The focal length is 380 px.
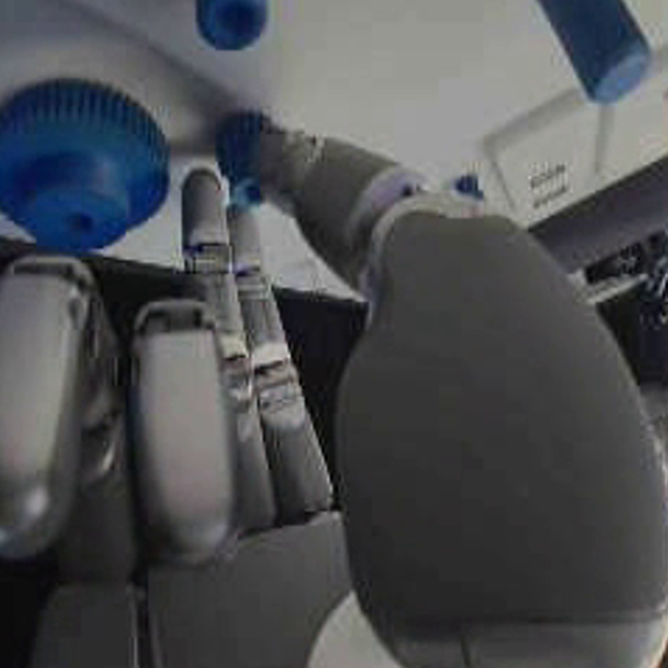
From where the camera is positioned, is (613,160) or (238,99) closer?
(238,99)

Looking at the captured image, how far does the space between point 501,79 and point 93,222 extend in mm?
150

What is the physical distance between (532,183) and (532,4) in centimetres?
13.6

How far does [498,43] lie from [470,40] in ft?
0.038

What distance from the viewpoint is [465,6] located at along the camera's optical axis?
3.24 inches

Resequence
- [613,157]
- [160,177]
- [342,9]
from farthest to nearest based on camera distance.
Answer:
[613,157], [160,177], [342,9]

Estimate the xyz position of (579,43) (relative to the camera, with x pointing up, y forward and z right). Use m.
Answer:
(0.047, 0.058, 0.051)

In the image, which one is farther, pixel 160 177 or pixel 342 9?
pixel 160 177

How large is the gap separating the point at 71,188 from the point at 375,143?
0.365ft

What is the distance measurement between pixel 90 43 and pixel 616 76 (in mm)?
122

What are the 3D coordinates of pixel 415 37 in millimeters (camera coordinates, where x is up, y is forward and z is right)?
(66, 91, 23)

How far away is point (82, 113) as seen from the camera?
0.082 meters

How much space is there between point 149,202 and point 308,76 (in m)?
0.066

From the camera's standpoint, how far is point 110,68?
0.268 feet

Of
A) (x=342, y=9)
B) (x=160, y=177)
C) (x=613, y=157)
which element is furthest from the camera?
(x=613, y=157)

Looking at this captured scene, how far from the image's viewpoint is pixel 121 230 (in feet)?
0.379

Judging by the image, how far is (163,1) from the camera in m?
0.063

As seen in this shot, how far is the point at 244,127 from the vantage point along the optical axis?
111 mm

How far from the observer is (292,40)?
3.30 inches

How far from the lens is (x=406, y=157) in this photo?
15.9cm

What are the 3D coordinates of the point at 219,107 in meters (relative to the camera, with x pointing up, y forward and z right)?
(0.057, 0.108, -0.037)

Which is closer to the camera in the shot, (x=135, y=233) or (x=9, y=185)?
(x=9, y=185)

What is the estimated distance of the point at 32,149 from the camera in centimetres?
8.2
